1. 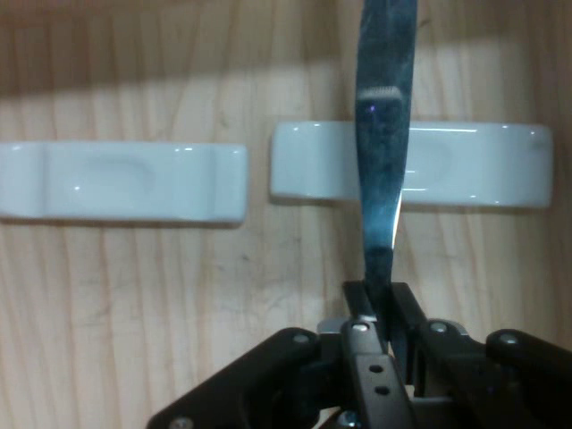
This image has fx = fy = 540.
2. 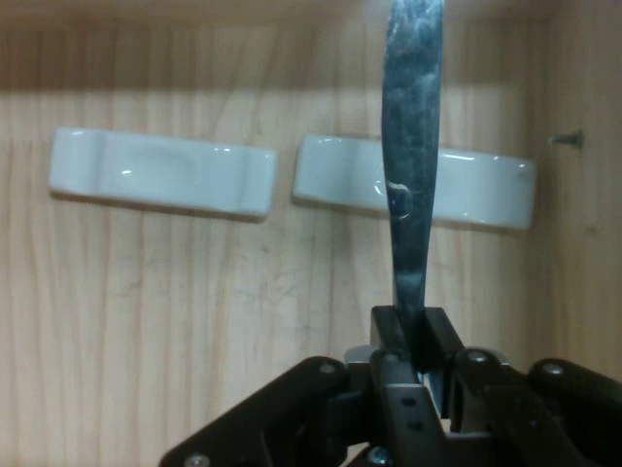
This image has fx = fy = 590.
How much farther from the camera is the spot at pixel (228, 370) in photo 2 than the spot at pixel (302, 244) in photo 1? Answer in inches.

2.2 in

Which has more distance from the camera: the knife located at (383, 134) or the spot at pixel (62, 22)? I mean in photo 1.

the spot at pixel (62, 22)

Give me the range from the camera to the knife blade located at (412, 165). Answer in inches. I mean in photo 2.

roughly 6.6 in

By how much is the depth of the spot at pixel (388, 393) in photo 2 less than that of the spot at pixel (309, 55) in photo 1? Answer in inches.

4.9 in

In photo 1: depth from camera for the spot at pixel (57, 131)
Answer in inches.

roughly 9.9 in

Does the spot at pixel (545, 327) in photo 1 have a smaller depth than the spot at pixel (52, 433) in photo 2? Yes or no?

yes

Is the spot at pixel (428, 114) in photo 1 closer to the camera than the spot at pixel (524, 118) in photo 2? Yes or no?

yes

